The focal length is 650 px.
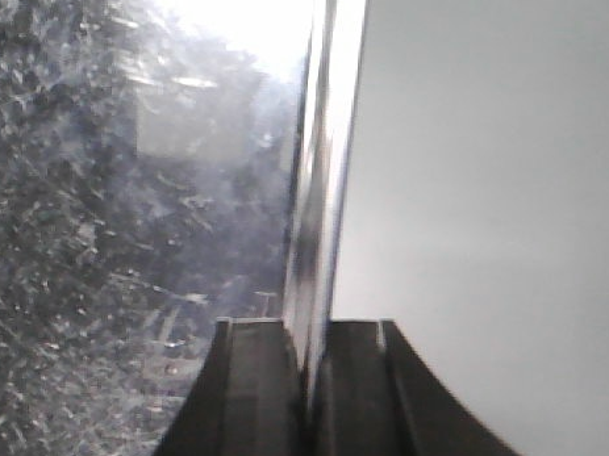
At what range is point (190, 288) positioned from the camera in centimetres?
17.3

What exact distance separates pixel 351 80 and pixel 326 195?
3.3cm

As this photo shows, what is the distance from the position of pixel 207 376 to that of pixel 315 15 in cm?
10.6

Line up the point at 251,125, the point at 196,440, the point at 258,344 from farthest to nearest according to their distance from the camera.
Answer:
the point at 251,125 → the point at 258,344 → the point at 196,440

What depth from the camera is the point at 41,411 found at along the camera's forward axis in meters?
0.176

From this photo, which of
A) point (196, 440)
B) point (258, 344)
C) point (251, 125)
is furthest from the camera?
point (251, 125)

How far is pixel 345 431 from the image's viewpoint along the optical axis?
0.088m

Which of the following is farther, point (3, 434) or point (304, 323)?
point (3, 434)

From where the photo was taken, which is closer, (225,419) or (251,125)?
(225,419)

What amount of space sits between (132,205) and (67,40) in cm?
4.7

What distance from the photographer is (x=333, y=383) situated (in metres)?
0.096

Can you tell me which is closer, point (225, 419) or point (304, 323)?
point (225, 419)

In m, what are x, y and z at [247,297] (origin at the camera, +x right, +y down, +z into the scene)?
(-0.015, 0.018, 0.171)

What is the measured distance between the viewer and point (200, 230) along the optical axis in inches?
6.75

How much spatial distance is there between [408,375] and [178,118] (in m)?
0.102

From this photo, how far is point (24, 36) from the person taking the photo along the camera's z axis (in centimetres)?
17.0

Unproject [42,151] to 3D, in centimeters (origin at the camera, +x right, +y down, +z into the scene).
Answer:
(-7.0, -2.0, 17.2)

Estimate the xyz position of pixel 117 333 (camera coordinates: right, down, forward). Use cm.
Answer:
(-4.9, 2.8, 17.4)

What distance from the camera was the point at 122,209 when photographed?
0.565 ft

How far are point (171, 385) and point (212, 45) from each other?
90mm

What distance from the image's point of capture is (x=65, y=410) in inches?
6.92

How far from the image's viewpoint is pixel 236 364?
100 mm

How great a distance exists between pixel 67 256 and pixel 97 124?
0.119 feet
